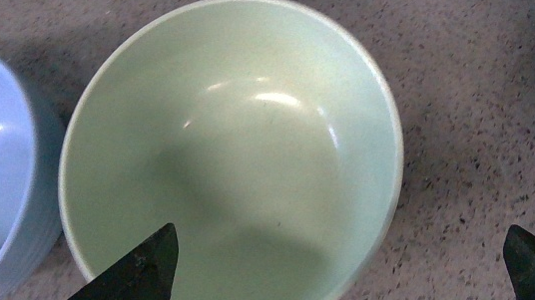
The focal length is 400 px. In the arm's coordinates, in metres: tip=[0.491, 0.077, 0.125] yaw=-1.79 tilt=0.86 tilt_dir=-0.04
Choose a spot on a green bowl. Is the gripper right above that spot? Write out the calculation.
Green bowl: at (233, 165)
Going straight down, the gripper lands at: (353, 253)
Error right in the picture ~ -0.058 m
Error up in the picture ~ 0.042 m
Picture right, in the arm's axes = (cos(yaw), sin(yaw)) = (cos(-1.79), sin(-1.79)) = (-0.217, -0.976)
Picture up, in the arm's axes = (-sin(yaw), cos(yaw)) = (0.976, -0.217)
Move = error right * picture right + error up * picture up = -0.058 * (-0.217, -0.976) + 0.042 * (0.976, -0.217) = (0.054, 0.047) m
Goal = tip + move = (0.491, 0.077) + (0.054, 0.047) = (0.545, 0.124) m
Length of the move = sqrt(0.054**2 + 0.047**2) = 0.072 m
Lined up (within 0.02 m)? 0.072 >= 0.02, so no
